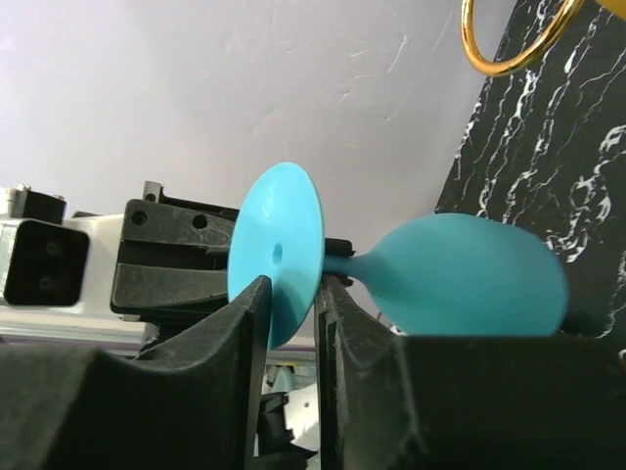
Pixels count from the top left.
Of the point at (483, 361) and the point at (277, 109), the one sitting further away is the point at (277, 109).
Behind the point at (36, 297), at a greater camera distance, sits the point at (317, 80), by 39.8 centimeters.
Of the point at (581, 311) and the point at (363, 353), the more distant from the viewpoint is the point at (581, 311).
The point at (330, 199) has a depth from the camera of 66.8 centimeters.
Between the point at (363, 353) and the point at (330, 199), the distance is 60.3 centimeters.
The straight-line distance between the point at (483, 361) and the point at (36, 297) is 21.3 centimeters.
